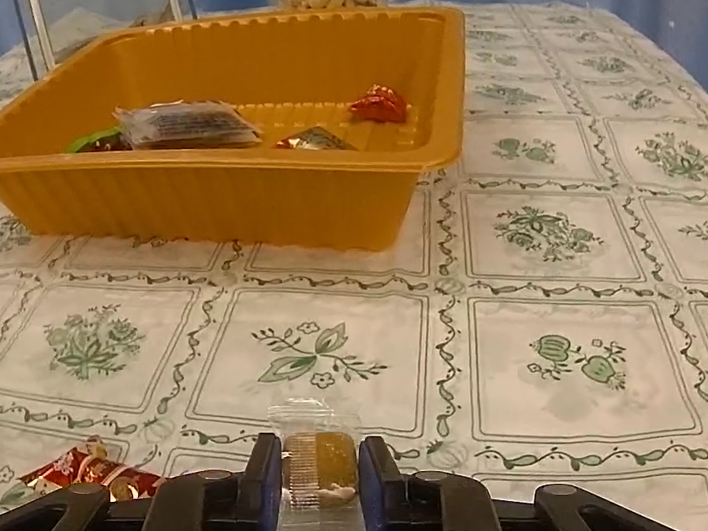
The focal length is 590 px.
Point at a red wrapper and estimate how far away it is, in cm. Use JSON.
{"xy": [384, 106], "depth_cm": 35.7}
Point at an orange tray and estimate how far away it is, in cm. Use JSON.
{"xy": [292, 71], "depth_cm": 38.5}
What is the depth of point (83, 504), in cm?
8.2
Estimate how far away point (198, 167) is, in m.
0.226
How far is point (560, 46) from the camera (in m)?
0.483
